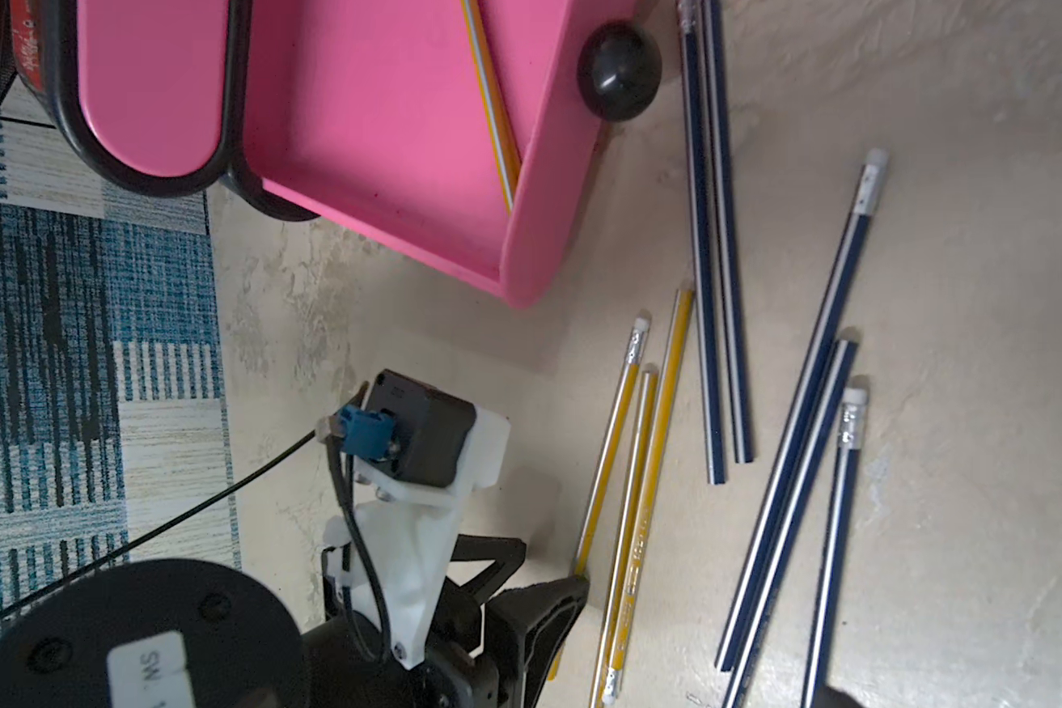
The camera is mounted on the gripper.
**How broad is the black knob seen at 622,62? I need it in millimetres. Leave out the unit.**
30

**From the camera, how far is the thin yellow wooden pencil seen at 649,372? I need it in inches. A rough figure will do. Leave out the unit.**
10

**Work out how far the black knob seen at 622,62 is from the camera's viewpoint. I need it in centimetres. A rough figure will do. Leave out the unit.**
19

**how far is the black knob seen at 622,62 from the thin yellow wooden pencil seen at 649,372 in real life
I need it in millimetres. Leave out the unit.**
114

